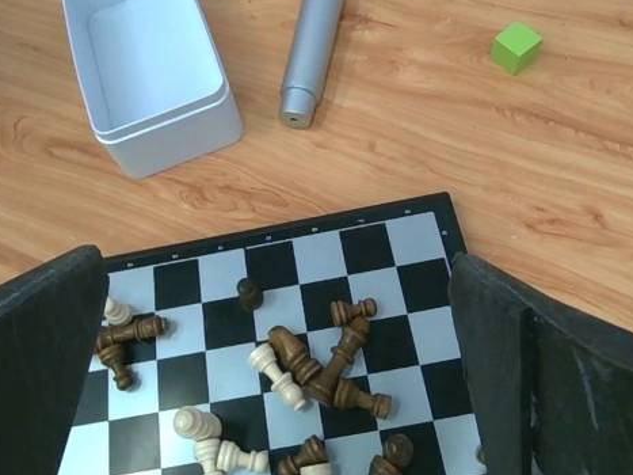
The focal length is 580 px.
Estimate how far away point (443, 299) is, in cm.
36.0
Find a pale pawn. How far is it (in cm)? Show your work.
Position in the image: (263, 358)
Endpoints: (255, 349), (304, 407)
Size in the image = sqrt((304 - 255)**2 + (407 - 349)**2) = 76 px
Actual size ~ 4.3 cm
Depth = focal length * actual size / size in the image = 580 * 4.3 / 76 = 32.8 cm
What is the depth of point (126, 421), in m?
0.350
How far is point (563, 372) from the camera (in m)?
0.085
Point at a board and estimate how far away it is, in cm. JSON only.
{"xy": [374, 253], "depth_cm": 37.9}
